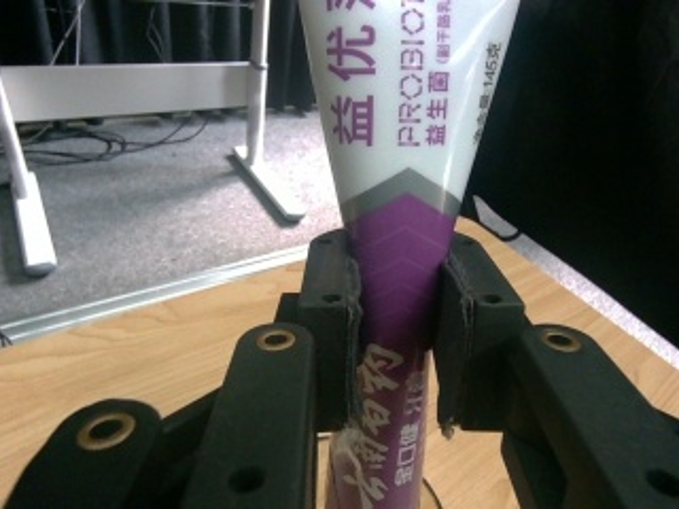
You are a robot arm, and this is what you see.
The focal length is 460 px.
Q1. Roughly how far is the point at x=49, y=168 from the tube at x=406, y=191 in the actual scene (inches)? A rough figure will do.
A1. 70 in.

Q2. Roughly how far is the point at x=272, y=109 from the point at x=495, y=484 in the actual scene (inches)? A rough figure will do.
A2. 85 in.

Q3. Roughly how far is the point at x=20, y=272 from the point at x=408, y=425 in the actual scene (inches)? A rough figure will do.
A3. 53 in.

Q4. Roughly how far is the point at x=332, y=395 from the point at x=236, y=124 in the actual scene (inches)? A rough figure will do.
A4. 83 in.

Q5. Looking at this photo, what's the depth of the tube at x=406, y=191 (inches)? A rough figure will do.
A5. 3 in.

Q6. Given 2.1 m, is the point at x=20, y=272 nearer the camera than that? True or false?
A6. True.

